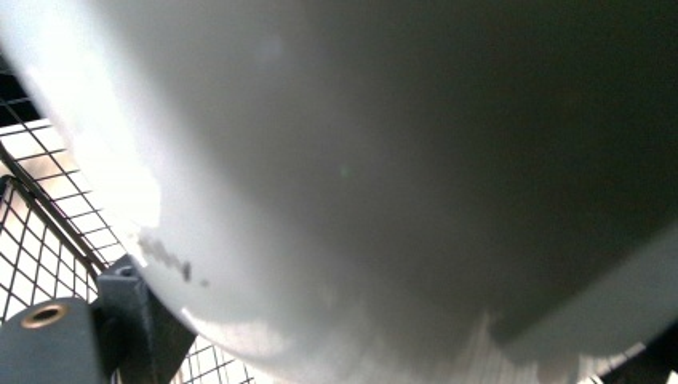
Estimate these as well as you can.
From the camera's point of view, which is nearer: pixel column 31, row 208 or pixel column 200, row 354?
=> Pixel column 31, row 208.
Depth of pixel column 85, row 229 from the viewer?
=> ~18.6 centimeters.
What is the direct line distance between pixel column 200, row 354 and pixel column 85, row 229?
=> ~9.2 centimeters.
